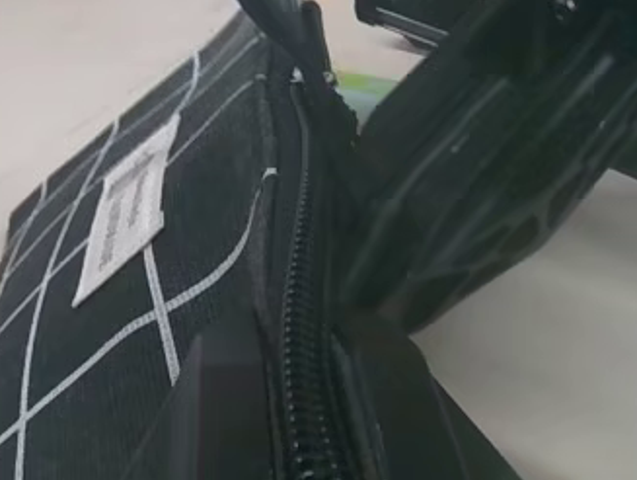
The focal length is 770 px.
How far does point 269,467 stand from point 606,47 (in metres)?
0.103

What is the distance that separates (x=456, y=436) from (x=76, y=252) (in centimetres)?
12.4

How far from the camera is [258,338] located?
77 millimetres

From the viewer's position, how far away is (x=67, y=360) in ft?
0.468

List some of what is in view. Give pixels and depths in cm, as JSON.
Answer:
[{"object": "grid pouch", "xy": [108, 332], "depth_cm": 13.5}]

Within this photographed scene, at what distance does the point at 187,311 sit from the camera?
116 millimetres

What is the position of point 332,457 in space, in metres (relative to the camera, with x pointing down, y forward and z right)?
(0.018, 0.064, 0.001)

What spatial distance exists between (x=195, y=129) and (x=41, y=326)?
5.6 centimetres

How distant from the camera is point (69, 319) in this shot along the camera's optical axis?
15.3 cm

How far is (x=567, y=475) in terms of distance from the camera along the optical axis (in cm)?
17.9

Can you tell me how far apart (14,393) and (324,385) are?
0.103 m

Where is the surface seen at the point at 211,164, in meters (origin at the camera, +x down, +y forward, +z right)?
(-0.013, 0.132, -0.018)

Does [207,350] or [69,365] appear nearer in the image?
[207,350]

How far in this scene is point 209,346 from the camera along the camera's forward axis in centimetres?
7.5

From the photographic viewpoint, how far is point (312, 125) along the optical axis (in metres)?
0.115

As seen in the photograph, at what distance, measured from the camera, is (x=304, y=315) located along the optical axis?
79 mm

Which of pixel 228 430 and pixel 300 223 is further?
pixel 300 223

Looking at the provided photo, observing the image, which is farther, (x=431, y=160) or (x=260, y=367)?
(x=431, y=160)
